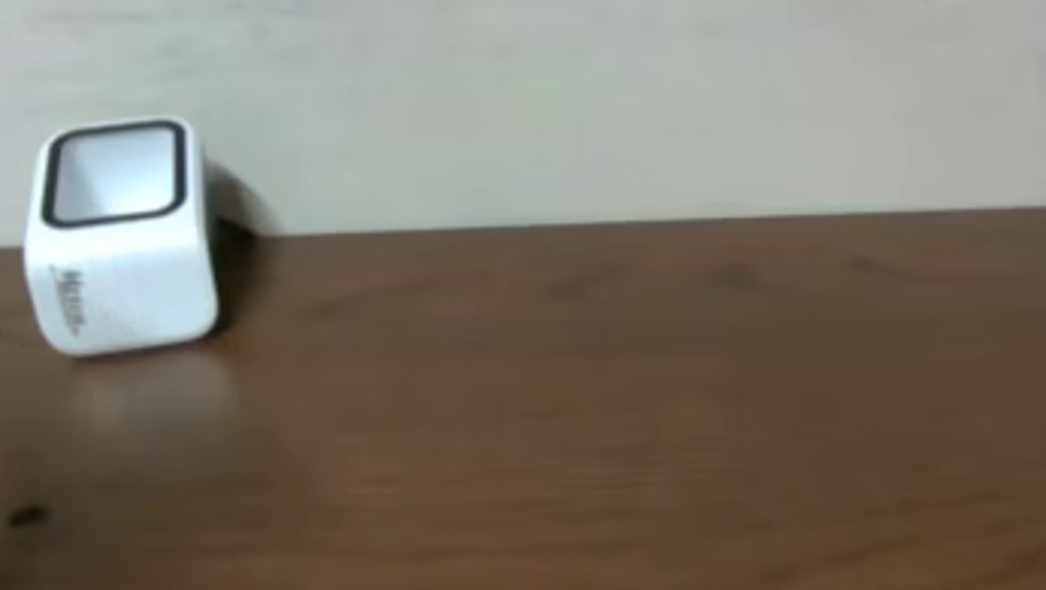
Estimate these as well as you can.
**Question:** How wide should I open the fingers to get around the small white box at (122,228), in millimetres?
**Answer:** ~87 millimetres

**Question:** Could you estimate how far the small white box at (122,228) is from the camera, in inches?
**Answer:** ~18.6 inches

